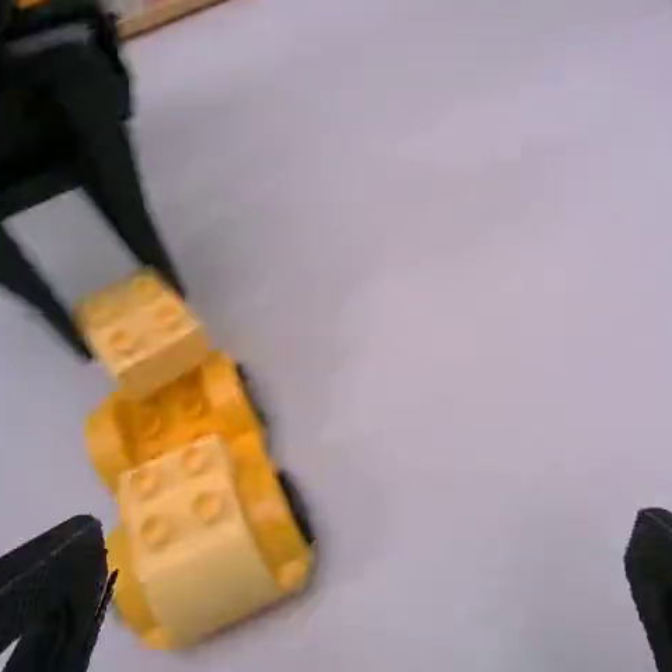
[request] What's the depth of the black wheel @ (297, 504) in this frame? Tell me briefly.
[reply] 18.3 centimetres or so.
[request] Sideways distance, fingertips to the black wheel @ (297, 504)? Tell me briefly.
[reply] Something like 2.4 centimetres to the left.
[request] In the left-right direction, how far is the block @ (142, 329) from the fingers? Tell me briefly.
[reply] 7.5 centimetres to the left.
[request] Teleop check — nudging the hand 4 centimetres forward, would it still be short of the block @ (142, 329)?
[reply] Yes.
